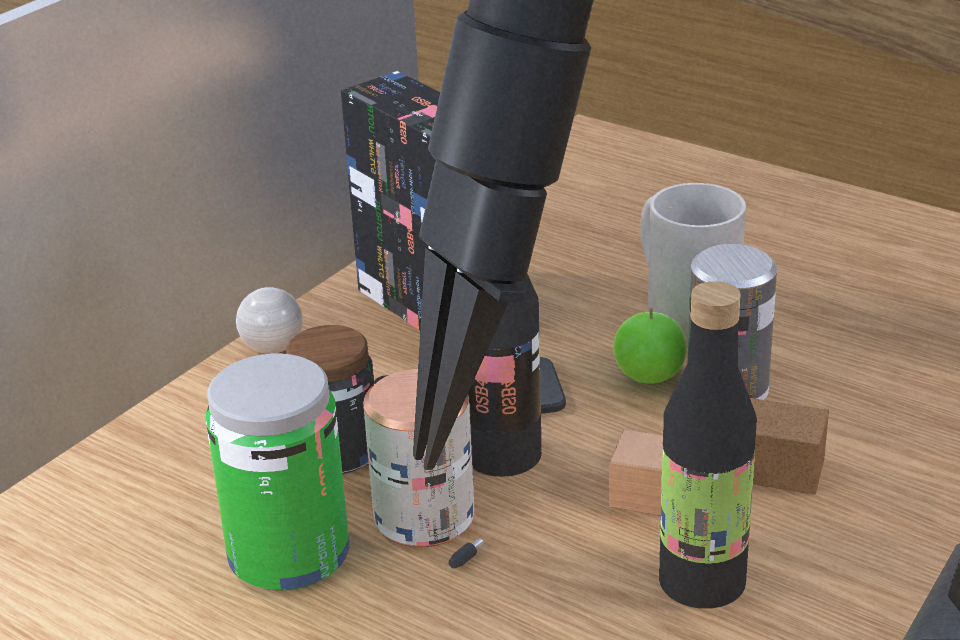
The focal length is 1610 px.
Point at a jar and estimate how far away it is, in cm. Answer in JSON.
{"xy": [278, 471], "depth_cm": 106.3}
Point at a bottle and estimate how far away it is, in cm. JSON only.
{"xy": [708, 461], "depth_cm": 102.7}
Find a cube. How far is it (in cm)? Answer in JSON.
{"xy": [636, 472], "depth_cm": 116.4}
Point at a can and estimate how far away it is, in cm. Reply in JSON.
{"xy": [403, 480], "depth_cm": 112.3}
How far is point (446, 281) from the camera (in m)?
0.892
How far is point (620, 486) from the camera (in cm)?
117.5
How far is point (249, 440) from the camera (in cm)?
105.4
